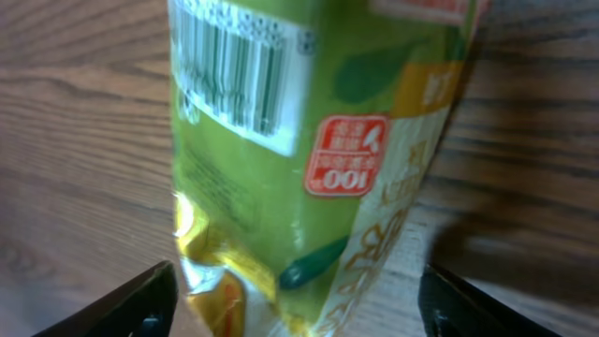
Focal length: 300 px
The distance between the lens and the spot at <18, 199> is 245 millimeters.
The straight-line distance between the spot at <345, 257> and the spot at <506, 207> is 49 millimeters.
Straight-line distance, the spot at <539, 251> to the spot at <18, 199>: 337 millimeters.
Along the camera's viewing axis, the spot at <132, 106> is 145 millimeters out.
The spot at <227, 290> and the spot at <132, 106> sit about 102 millimeters from each other.
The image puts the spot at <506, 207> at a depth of 85 millimeters.
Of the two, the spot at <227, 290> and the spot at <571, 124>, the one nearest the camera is the spot at <571, 124>.
